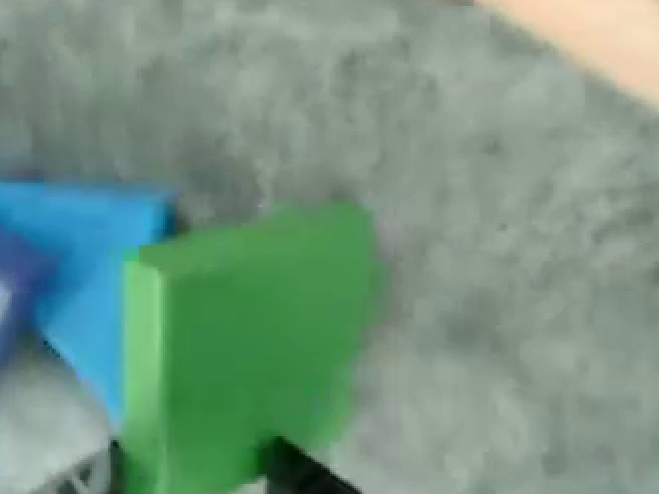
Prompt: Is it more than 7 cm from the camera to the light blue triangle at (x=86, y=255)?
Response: Yep.

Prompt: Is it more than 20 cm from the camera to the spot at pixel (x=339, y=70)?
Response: Nope.

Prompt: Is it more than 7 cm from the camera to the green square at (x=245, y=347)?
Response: Yep.

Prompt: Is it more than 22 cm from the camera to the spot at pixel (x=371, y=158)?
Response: Nope.

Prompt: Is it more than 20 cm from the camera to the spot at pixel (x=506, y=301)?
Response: Nope.

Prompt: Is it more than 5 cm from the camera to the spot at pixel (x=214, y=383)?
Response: Yep.

